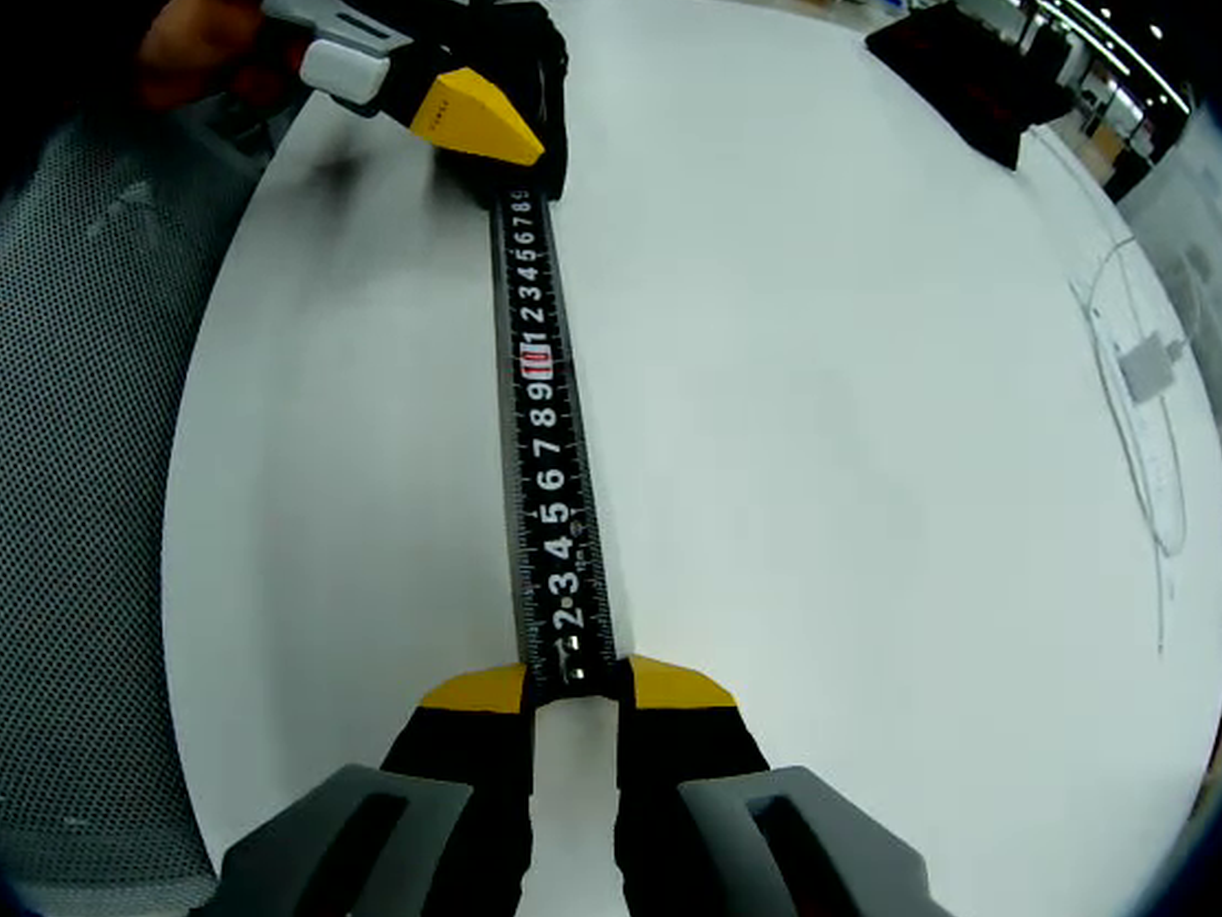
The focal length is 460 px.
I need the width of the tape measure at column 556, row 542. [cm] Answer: I'd say 2.2 centimeters.
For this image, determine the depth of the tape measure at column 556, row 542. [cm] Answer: Close to 11.8 centimeters.
